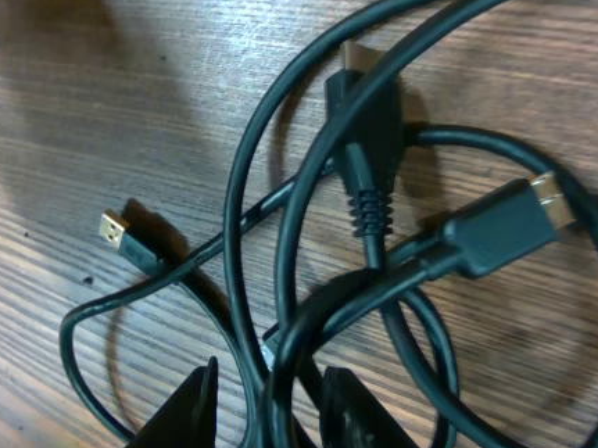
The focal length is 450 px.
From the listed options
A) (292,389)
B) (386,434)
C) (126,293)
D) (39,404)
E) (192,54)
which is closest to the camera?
(386,434)

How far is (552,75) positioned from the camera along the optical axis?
0.116m

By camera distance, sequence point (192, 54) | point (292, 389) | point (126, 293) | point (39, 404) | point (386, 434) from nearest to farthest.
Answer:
point (386, 434) → point (292, 389) → point (192, 54) → point (126, 293) → point (39, 404)

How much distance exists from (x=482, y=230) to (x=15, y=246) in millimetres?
210

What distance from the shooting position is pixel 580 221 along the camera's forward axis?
0.117 meters

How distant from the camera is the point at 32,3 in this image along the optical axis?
0.169 metres

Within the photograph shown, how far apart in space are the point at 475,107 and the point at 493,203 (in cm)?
3.8

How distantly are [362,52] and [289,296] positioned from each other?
0.227 feet

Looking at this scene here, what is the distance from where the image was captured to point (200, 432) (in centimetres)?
7.7

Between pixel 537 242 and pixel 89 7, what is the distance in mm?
165

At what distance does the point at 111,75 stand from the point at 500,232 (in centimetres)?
14.3

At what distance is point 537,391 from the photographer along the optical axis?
0.449 feet

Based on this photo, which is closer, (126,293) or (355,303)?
(355,303)

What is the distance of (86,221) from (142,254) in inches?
1.47

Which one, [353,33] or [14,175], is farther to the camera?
[14,175]

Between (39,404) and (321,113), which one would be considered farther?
(39,404)

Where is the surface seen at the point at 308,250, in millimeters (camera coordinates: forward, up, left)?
(153, -9, -3)

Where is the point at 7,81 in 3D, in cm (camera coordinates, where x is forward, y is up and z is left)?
(18.5, 6.1, 12.5)

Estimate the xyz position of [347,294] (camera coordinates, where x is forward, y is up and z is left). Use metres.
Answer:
(0.103, -0.016, -0.011)

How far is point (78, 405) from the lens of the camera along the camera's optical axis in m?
0.224

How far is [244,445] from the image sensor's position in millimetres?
180

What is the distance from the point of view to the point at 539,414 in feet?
0.454

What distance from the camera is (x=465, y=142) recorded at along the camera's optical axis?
12.4 cm
